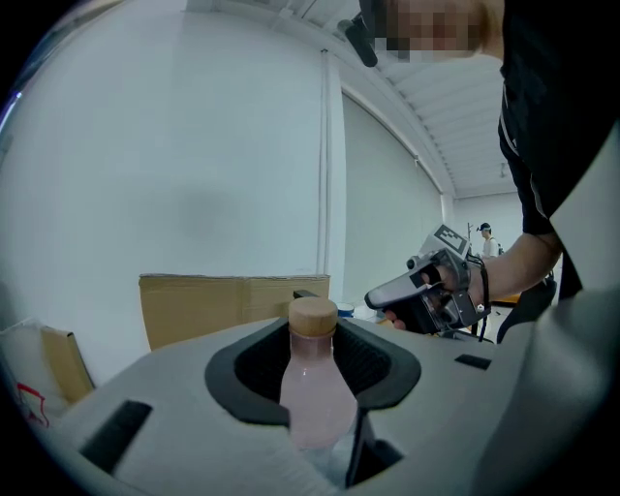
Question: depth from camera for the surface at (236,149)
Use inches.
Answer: 16.1in.

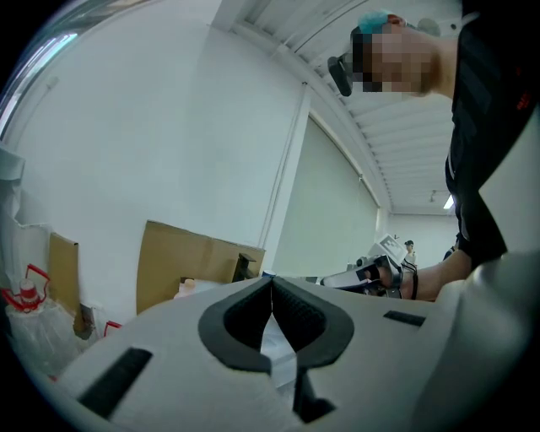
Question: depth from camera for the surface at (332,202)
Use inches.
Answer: 59.7in.

